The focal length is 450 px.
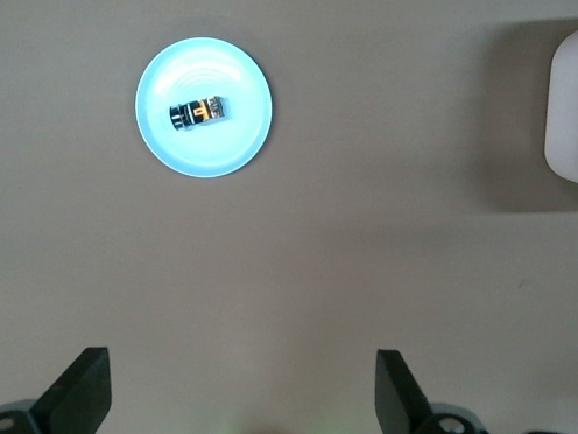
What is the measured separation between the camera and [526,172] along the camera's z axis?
639mm

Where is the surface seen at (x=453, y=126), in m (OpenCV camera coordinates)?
(0.226, -0.125, 0.625)

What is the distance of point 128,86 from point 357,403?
1.939 feet

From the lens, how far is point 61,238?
2.186 feet

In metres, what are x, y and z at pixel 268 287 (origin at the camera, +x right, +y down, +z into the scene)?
(-0.032, 0.106, 0.683)

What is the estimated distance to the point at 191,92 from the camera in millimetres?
610

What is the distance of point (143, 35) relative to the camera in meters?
0.597

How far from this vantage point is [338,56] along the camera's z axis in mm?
603

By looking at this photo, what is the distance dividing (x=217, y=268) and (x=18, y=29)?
434 millimetres

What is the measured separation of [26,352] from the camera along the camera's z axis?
0.713m

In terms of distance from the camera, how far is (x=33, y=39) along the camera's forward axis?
59.7 centimetres

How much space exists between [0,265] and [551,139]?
2.666 ft

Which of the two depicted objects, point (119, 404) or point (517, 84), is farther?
point (119, 404)

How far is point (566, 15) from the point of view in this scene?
0.590 meters

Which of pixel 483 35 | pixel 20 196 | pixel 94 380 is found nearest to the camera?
pixel 94 380

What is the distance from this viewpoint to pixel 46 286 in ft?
2.247

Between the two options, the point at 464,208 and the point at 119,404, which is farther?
the point at 119,404

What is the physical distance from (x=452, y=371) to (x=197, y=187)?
0.483 metres

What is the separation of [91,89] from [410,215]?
48.5cm

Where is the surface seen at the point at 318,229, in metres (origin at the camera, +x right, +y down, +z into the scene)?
(0.042, 0.017, 0.661)

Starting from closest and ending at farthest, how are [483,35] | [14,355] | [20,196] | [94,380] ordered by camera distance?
1. [94,380]
2. [483,35]
3. [20,196]
4. [14,355]

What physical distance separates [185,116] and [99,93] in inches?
5.24
